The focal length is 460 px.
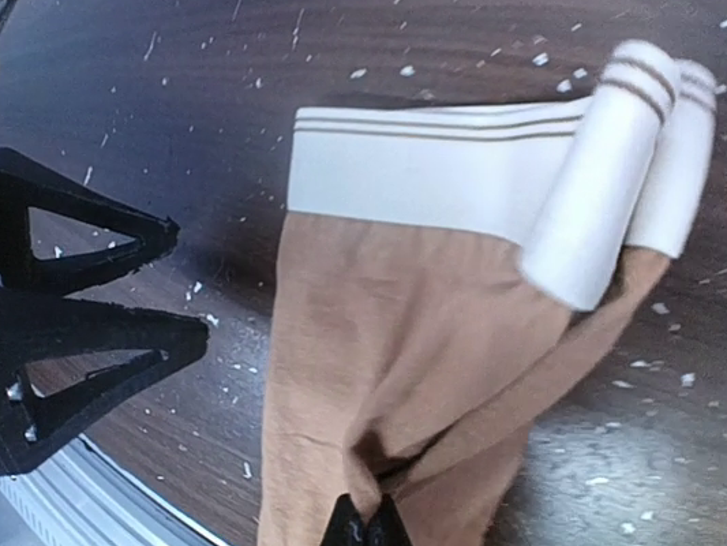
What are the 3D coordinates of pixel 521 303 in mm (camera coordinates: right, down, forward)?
(46, 9, 130)

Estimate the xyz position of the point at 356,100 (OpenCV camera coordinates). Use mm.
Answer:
(-2, -63, 161)

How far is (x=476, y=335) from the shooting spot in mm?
136

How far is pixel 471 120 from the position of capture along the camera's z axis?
13.5cm

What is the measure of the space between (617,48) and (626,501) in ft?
0.502

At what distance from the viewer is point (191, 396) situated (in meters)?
0.200

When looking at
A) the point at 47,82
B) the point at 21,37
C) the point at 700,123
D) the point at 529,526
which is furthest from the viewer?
the point at 21,37

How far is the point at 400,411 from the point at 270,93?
0.428ft

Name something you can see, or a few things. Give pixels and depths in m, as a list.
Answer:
- brown cloth (394, 310): 0.150 m

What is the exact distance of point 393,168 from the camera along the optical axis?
145 millimetres

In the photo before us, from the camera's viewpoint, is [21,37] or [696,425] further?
[21,37]

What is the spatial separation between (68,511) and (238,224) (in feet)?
0.876

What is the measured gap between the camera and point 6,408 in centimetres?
9.5

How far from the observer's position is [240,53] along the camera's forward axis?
0.181 meters

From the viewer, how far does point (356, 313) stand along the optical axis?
155mm

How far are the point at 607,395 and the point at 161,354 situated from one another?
0.469ft

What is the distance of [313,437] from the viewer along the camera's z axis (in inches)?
6.34

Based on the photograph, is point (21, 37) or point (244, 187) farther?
point (21, 37)
